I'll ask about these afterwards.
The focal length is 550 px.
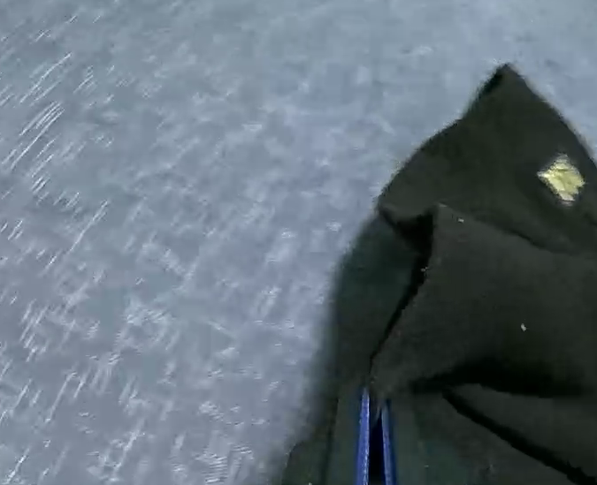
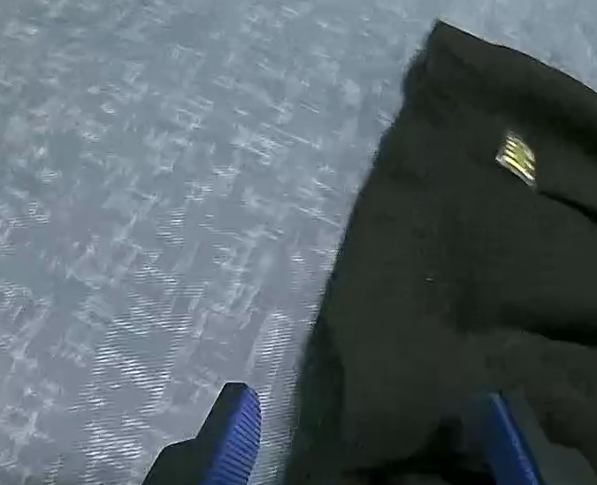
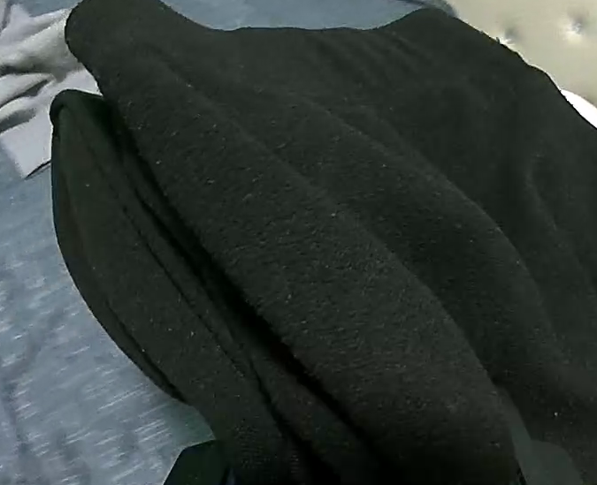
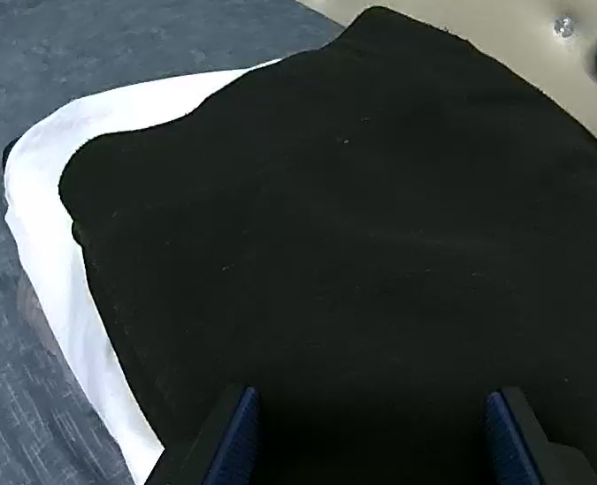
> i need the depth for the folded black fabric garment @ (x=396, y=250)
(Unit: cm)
15.1 cm.
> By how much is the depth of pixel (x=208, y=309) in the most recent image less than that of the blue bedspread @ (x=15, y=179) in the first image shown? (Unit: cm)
8.9 cm.
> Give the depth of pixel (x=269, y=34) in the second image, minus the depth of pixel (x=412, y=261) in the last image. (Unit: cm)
15.3 cm.
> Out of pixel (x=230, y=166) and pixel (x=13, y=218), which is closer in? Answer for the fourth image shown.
Pixel (x=230, y=166).
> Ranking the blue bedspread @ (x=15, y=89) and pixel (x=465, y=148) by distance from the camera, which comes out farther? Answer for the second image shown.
Pixel (x=465, y=148).
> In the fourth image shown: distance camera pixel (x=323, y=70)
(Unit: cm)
22.5 cm.
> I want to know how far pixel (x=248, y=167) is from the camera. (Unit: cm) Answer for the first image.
28.1 cm.
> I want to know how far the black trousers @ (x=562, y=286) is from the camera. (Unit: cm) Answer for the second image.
25.3 cm.
